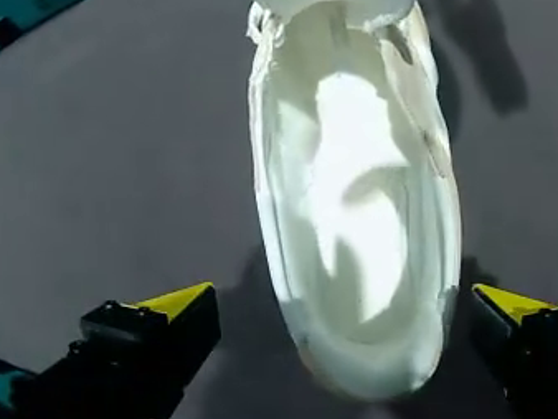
Question: Can you see whether the spot at (172, 106) or the spot at (139, 319) is farther from the camera?
Answer: spot at (172, 106)

Question: Tell me whether the spot at (459, 122) is closer to the camera than the spot at (111, 117).
Answer: yes

Question: camera to the spot at (515, 63) distance pls
Use inches.
Answer: 8

Question: Please determine how far apart the spot at (185, 117) and the spot at (459, 122) are. Use inches.
Answer: 8

Question: Give the depth of the spot at (534, 22) relative to the camera. Use inches.
Answer: 8

